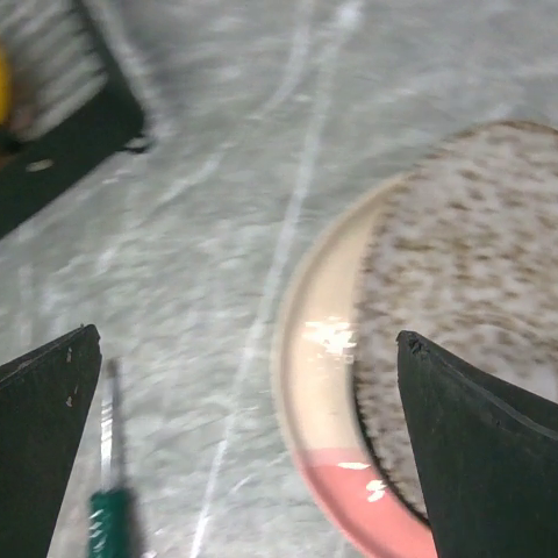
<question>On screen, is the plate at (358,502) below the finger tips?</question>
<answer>Yes.</answer>
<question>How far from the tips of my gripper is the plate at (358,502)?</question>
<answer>It's 143 millimetres.</answer>
